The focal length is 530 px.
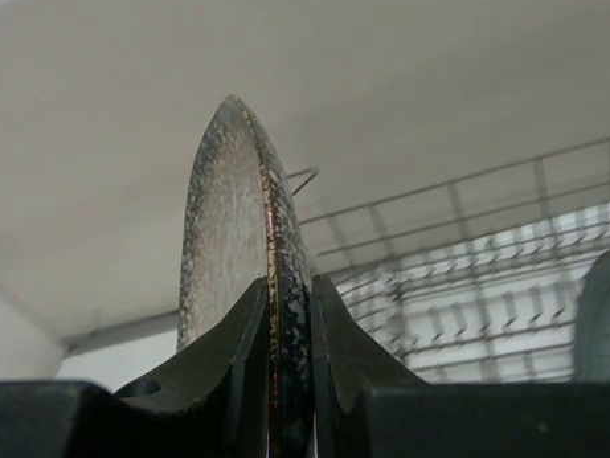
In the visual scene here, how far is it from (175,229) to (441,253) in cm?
43.0

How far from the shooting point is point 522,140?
2.394ft

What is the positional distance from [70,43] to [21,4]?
0.069 metres

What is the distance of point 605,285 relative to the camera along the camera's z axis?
1.548 feet

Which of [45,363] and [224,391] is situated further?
[45,363]

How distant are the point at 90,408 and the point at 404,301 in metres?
0.736

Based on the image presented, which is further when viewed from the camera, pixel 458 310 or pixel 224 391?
pixel 458 310

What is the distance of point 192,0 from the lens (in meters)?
0.640

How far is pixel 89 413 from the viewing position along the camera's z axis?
3.7 centimetres

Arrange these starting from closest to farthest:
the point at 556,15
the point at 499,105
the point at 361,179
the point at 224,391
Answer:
the point at 224,391 → the point at 556,15 → the point at 499,105 → the point at 361,179

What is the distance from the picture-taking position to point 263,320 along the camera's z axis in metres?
0.114

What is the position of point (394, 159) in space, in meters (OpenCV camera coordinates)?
(0.131, -0.101, 0.760)

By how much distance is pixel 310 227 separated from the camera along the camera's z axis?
840 millimetres

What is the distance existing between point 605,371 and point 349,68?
0.454 metres

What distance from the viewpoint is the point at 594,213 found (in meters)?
0.745

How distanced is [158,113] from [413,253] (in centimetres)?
44.2

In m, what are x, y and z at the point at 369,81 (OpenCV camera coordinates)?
(0.086, -0.196, 0.690)

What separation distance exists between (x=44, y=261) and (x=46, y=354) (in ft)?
0.761

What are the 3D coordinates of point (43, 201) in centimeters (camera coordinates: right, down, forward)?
(-42.1, -4.4, 84.0)

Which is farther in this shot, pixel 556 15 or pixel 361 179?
pixel 361 179

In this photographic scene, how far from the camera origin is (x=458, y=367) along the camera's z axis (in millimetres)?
647

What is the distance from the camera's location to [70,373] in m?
0.976

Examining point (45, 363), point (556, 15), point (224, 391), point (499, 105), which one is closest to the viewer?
point (224, 391)
